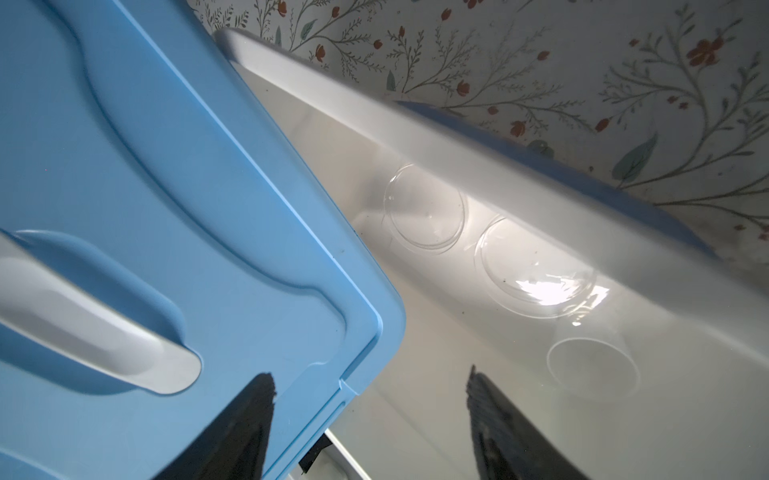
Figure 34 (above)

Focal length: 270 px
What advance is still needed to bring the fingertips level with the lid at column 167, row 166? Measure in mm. 48 millimeters
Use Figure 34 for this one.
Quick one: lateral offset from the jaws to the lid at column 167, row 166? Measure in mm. left by 80 millimeters
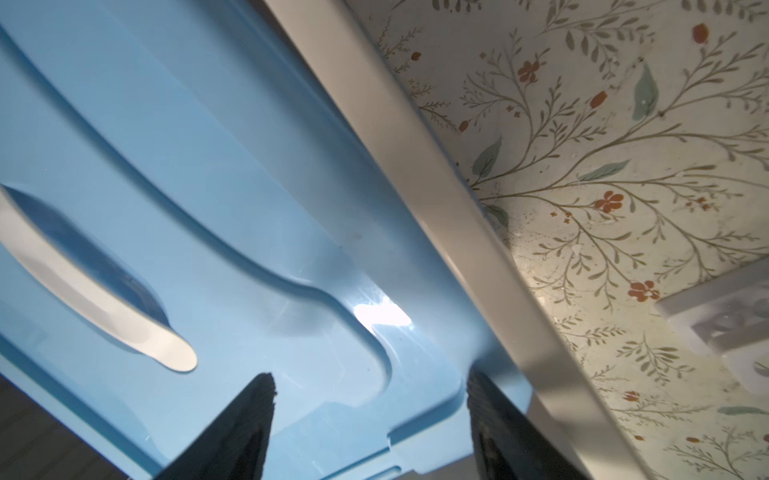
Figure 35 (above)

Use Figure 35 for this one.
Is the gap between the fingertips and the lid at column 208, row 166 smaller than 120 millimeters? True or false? true
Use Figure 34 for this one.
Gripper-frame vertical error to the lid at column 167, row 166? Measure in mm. up by 61 millimeters
